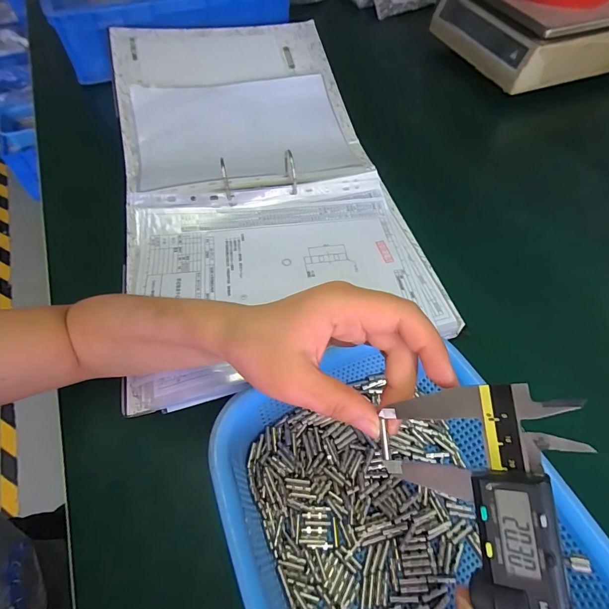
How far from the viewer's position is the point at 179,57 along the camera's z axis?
22.27 inches

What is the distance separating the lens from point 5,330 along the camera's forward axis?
0.278m

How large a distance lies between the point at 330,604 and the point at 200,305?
0.743 feet

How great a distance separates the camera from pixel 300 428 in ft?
1.061

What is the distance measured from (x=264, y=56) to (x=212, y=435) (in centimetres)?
59.0

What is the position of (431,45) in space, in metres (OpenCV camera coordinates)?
(0.266, -0.543, 0.789)

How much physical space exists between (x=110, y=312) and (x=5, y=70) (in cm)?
182.3

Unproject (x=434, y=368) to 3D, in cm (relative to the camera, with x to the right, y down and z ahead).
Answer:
(6.2, 3.1, 18.0)

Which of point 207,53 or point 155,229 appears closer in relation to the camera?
point 155,229

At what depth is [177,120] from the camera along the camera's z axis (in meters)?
0.532

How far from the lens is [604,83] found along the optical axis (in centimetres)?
65.8

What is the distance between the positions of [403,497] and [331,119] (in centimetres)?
50.0

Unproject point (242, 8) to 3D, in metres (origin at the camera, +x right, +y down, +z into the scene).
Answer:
(-0.102, -0.483, 0.613)

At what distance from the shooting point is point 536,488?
14.8cm

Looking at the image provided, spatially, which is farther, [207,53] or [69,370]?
[207,53]

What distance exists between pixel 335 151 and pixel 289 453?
1.347 feet

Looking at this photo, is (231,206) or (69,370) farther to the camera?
(231,206)

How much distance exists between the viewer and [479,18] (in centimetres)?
63.3

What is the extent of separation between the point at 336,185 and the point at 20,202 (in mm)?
1346

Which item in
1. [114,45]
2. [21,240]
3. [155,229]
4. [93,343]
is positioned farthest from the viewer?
[21,240]

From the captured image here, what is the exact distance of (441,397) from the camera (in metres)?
0.177

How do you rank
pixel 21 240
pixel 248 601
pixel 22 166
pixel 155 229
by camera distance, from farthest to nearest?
pixel 21 240, pixel 22 166, pixel 155 229, pixel 248 601
